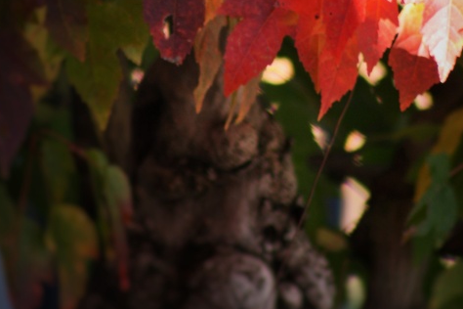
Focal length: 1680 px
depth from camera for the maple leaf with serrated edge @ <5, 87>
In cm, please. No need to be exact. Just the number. 52
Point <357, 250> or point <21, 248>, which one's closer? point <21, 248>
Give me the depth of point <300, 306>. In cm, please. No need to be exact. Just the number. 65
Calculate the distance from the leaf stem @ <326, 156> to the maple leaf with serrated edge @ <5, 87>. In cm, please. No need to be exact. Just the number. 13
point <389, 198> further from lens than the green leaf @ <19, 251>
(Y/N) Y
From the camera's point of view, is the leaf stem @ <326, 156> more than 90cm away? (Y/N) N
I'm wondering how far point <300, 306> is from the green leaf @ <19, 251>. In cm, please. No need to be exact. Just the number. 12
